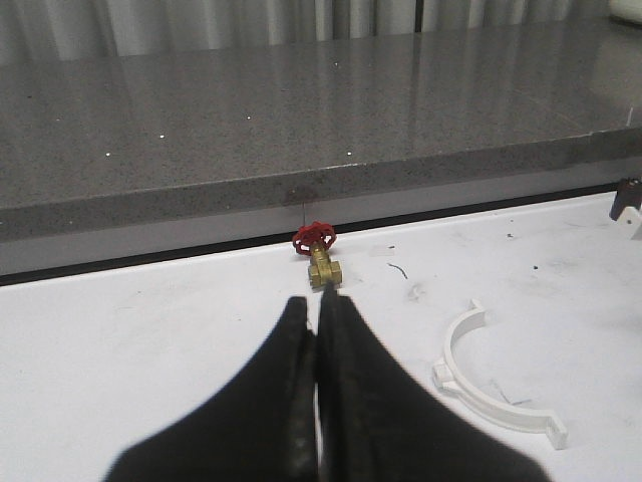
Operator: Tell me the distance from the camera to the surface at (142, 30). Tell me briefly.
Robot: Looks like 41.9 in.
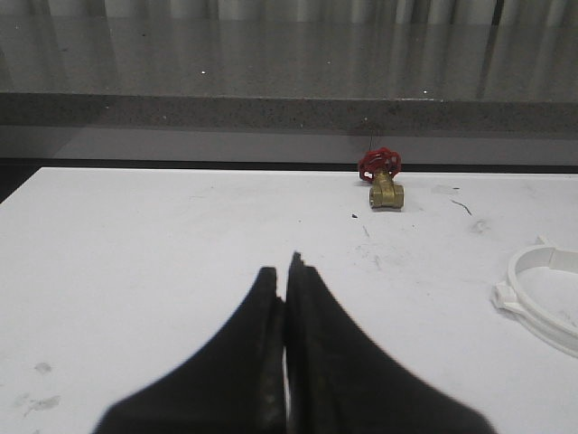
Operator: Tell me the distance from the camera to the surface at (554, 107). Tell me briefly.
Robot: Looks like 21.0 in.
